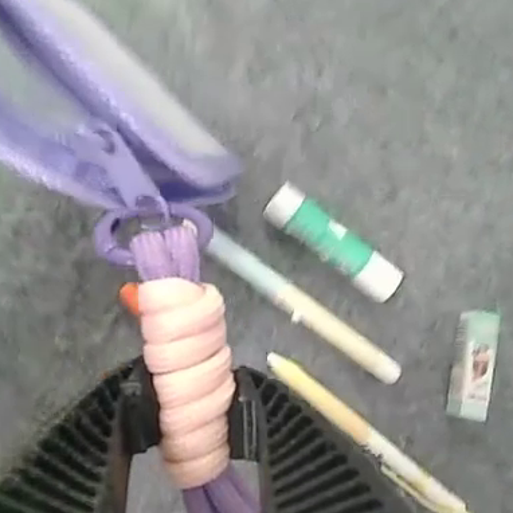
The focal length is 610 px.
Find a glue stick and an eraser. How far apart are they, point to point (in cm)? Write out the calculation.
Glue stick: pixel (332, 242), depth: about 33.8 cm
Eraser: pixel (476, 363), depth: about 33.6 cm
Difference in the image plane: about 10.3 cm
Depth difference = 33.8 - 33.6 = 0.2 cm
Straight-line distance = sqrt(difference in the image plane^2 + depth difference^2) = sqrt(10.3^2 + 0.2^2) = 10.3 cm
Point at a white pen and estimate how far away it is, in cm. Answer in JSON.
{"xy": [298, 306], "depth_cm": 33.3}
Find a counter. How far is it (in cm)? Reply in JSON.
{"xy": [466, 121], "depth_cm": 37.0}
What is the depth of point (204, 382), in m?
0.13
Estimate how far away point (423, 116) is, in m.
0.37
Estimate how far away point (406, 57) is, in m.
0.37
